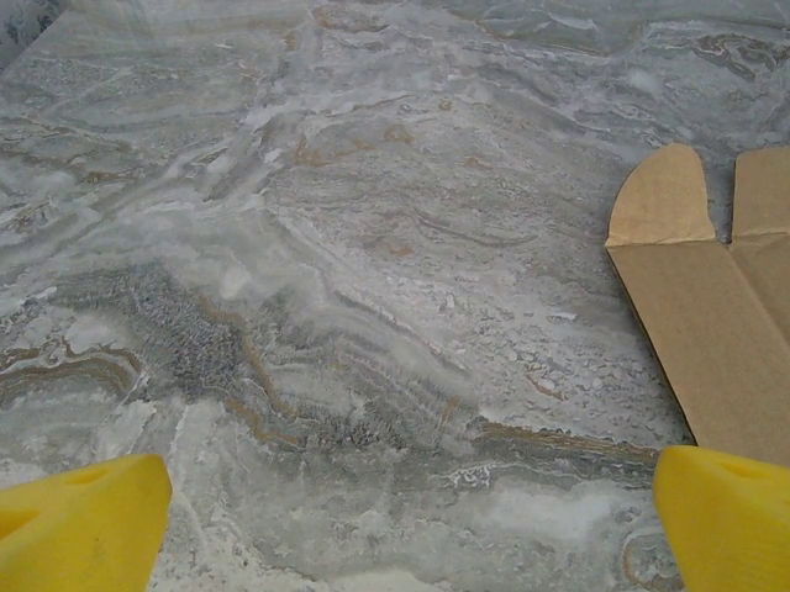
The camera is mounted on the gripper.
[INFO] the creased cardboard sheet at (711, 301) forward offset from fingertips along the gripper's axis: 0.092m
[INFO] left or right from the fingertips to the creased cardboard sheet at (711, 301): right
